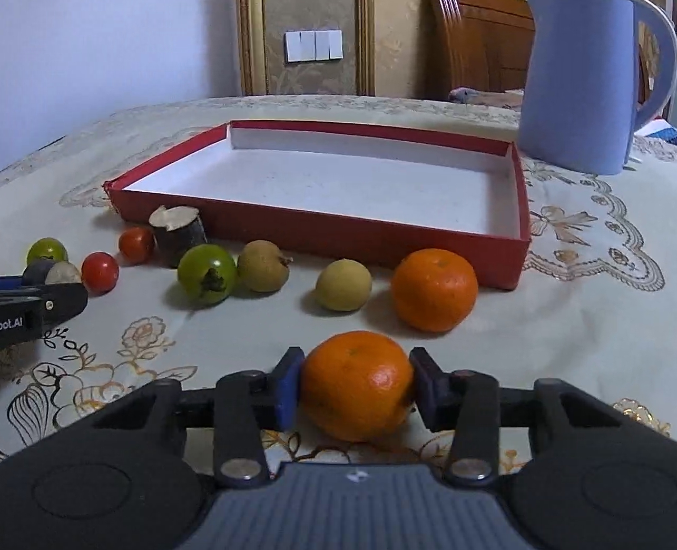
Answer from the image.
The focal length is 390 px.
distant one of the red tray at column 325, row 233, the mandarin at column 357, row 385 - The red tray
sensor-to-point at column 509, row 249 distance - 196 millimeters
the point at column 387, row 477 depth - 56 millimeters
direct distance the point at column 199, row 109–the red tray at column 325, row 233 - 604 millimeters
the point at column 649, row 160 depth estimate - 431 millimeters
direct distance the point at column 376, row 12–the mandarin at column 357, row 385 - 1272 millimeters
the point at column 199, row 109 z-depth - 685 millimeters
